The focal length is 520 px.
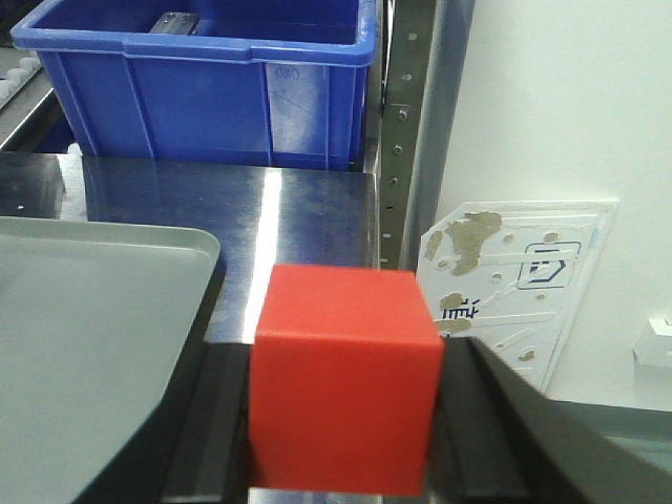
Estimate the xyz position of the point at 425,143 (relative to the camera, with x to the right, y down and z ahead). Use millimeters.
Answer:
(148, -150, 860)

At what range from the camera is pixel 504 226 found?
85.1 cm

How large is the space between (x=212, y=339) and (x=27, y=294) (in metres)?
0.15

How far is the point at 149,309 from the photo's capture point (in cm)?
40.0

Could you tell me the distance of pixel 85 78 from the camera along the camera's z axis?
53.5 centimetres

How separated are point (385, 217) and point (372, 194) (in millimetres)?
262

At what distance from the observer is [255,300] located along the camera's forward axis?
418mm

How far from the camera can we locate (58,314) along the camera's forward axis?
1.293 ft

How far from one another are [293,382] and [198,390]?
0.02 m

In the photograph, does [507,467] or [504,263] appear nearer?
[507,467]

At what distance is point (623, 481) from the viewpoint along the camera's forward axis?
6.6 cm

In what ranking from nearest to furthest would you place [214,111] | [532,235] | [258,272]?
1. [258,272]
2. [214,111]
3. [532,235]

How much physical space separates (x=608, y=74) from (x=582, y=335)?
1.679 ft

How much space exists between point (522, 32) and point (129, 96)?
19.60 inches

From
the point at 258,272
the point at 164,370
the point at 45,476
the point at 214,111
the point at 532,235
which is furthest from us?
the point at 532,235

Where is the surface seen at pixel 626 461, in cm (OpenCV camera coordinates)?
(3.9, 3.1, 7.1)

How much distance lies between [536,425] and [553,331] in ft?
3.27

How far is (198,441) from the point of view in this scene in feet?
0.27

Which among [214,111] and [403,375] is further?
[214,111]

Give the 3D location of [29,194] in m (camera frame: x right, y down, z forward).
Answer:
(-0.305, -0.039, 0.527)

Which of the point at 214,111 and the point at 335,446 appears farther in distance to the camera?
the point at 214,111

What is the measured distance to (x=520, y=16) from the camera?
684 millimetres

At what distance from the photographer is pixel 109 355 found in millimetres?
367
